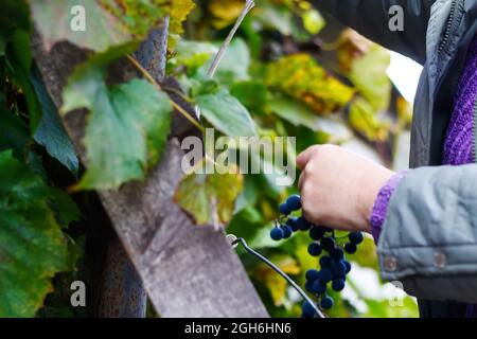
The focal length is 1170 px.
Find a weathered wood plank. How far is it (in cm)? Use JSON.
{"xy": [161, 225], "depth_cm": 109.5}
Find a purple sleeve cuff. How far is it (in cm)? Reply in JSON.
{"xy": [384, 203], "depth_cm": 125.6}
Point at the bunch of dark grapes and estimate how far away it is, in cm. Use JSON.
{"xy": [320, 251], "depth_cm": 141.9}
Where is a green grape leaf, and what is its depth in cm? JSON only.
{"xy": [118, 126], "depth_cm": 107.0}
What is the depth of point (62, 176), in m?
1.35
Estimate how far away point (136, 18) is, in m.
1.09
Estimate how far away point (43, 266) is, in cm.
119.0
